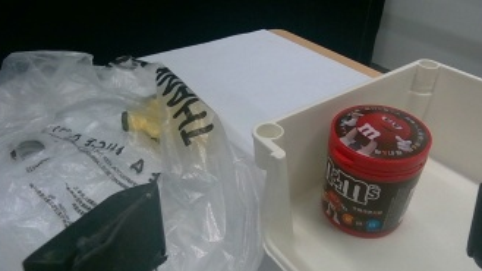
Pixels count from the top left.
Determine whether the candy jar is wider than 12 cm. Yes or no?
no
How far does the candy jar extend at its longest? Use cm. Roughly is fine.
roughly 9 cm
